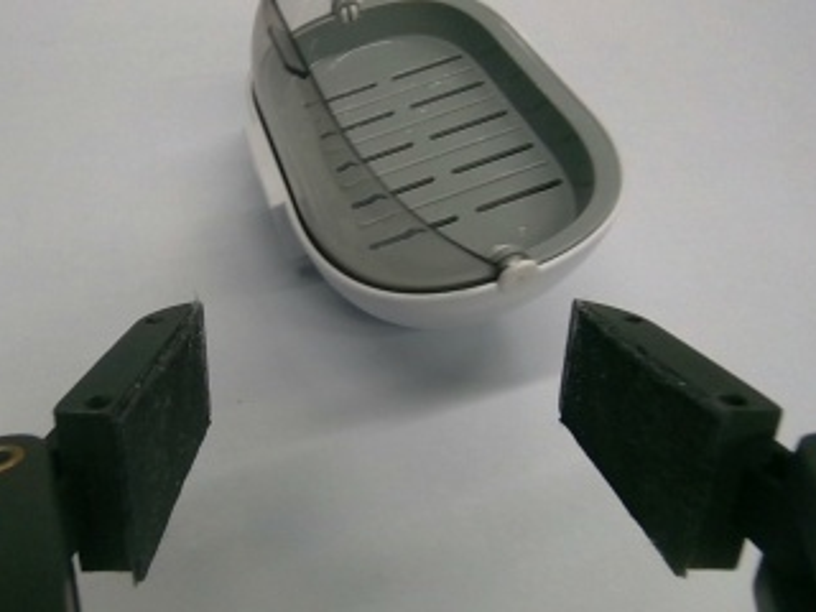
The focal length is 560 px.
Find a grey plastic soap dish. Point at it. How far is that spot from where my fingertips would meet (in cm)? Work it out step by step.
Where the fingertips would meet: pixel (376, 343), depth ~ 11.4 cm
Grey plastic soap dish: pixel (434, 159), depth ~ 16.9 cm
Ahead = object depth - fingertip depth = 16.9 - 11.4 = 5.5 cm
Right of the fingertips ~ 2.3 cm
Down from the fingertips ~ -5.2 cm
Distance = sqrt(ahead**2 + right**2 + down**2) = sqrt(5.5**2 + 2.3**2 + (-5.2)**2) = 7.9 cm
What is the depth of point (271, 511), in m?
0.134
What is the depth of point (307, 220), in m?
0.148
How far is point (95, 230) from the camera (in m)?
0.183
